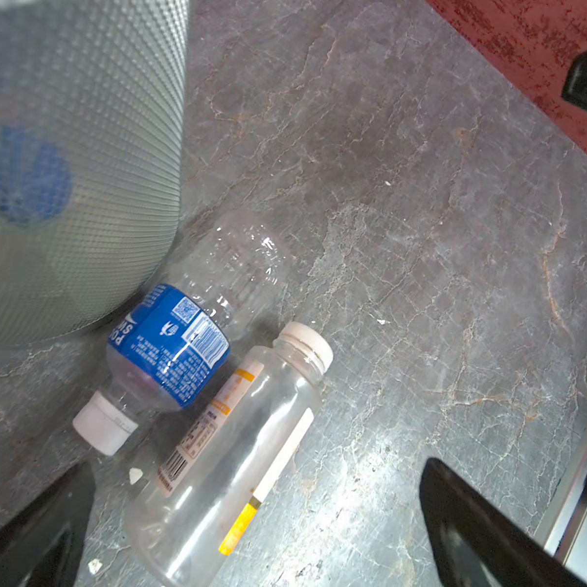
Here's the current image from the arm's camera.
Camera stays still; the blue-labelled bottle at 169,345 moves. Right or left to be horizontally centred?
right

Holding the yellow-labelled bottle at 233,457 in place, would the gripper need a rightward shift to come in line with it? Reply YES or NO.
NO

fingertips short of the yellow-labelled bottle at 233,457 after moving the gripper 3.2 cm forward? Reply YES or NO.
YES

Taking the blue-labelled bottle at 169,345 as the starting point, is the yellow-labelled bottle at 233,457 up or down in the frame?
down

